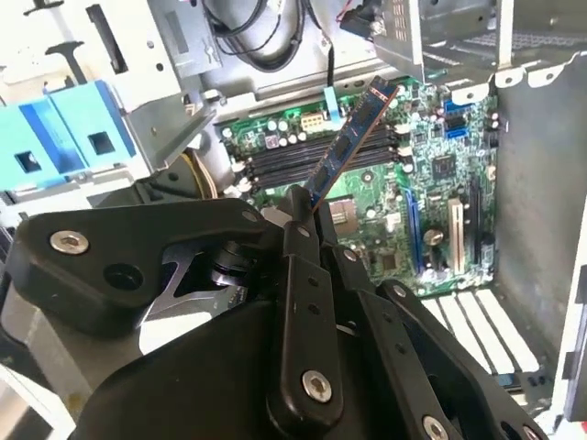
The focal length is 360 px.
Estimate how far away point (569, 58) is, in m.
0.17
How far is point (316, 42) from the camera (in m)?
0.30
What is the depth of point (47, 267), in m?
0.06
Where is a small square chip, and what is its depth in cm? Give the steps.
Pixel: (443, 164)
Edges: (432, 168), (456, 165)
Size in the image = sqrt((456 - 432)^2 + (168 - 165)^2) = 24 px
Actual size: about 2.2 cm
Depth = focal length * actual size / size in the image = 360 * 2.2 / 24 = 33.0 cm
